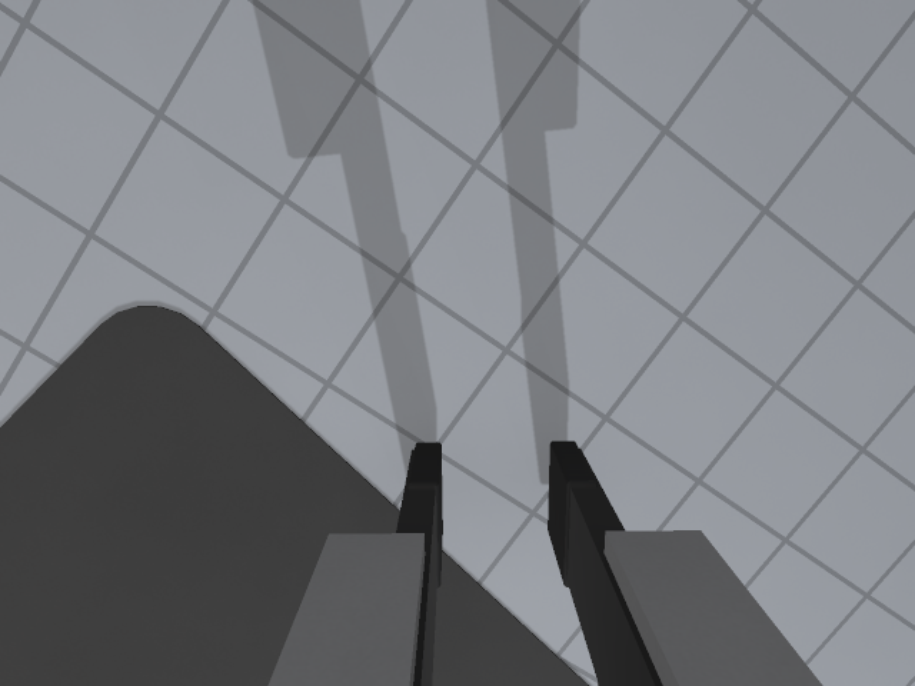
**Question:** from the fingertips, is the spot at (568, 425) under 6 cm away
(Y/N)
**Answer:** Y

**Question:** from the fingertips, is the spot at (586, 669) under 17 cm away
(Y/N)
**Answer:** Y

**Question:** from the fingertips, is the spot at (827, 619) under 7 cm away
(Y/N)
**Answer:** N

